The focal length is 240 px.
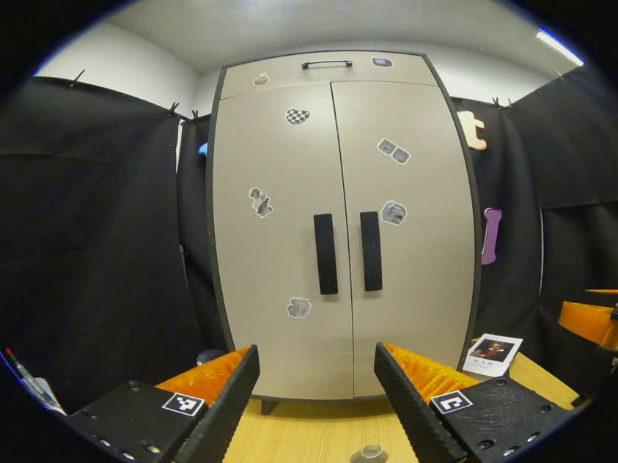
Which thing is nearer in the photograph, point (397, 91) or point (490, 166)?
point (397, 91)

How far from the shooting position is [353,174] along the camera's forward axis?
1.263ft

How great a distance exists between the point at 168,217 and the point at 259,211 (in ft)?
2.449

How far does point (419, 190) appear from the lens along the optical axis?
0.372m

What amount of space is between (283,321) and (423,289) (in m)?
0.263

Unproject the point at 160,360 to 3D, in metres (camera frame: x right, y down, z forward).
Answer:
(-0.649, 0.603, 0.711)

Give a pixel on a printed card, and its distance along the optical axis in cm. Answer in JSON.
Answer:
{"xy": [492, 354], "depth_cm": 43.4}

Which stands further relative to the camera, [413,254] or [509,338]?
[509,338]

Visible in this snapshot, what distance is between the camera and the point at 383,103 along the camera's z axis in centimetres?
37.7

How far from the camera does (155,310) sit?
77.5cm

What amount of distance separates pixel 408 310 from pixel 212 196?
0.434 m

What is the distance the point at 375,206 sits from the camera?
382 millimetres

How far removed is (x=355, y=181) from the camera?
38.5 cm

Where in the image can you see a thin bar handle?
(326, 64)

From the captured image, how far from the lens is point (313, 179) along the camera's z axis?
1.289 ft

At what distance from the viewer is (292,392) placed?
0.413 meters

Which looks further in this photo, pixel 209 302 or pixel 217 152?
pixel 209 302

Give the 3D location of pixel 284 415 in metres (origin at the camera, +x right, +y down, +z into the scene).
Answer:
(-0.081, 0.591, 0.476)

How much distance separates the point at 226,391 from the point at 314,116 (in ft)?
1.484

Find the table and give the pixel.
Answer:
[303,439]
